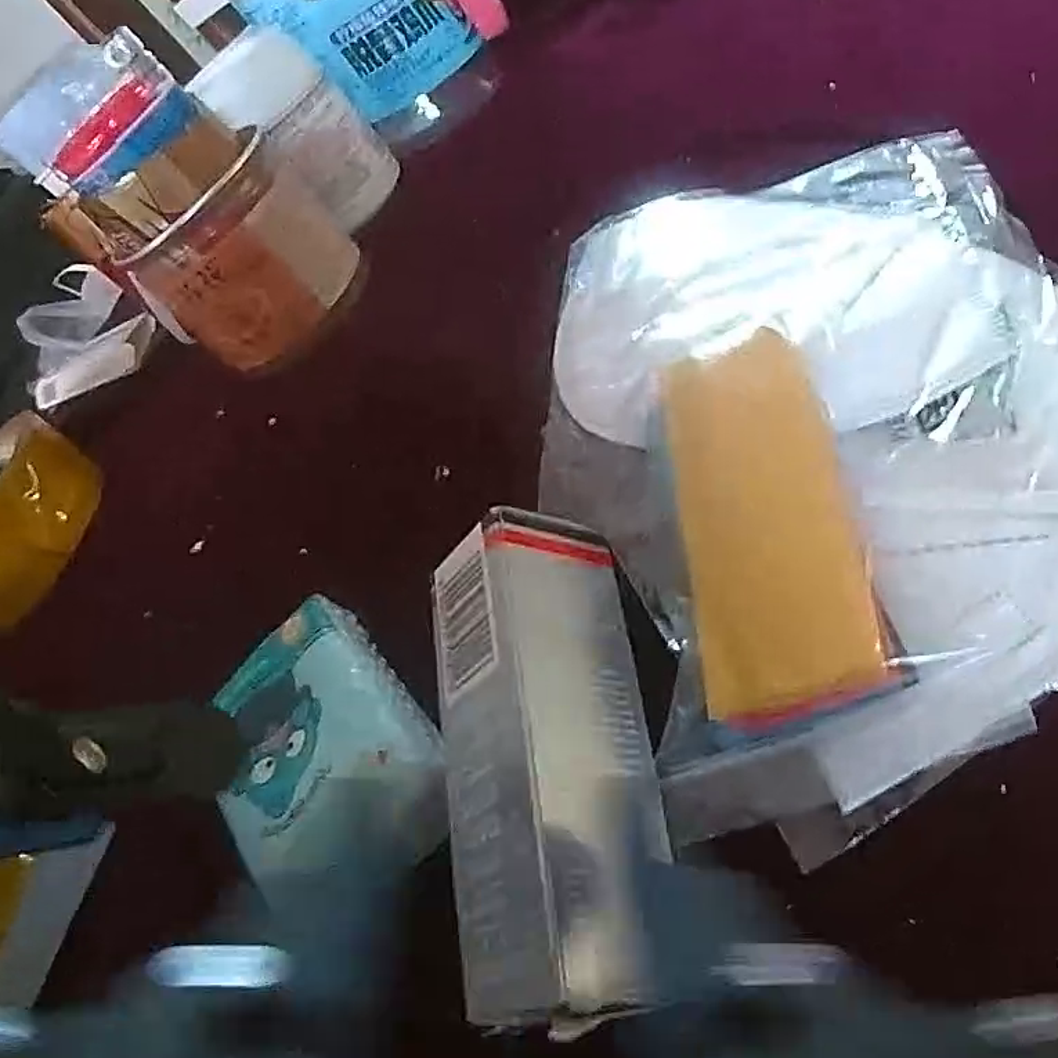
Q: What width must the gripper clear to close on the grey carton in cm?
A: 3.7
Q: Depth to the yellow packet, please. (in cm)
A: 14.5
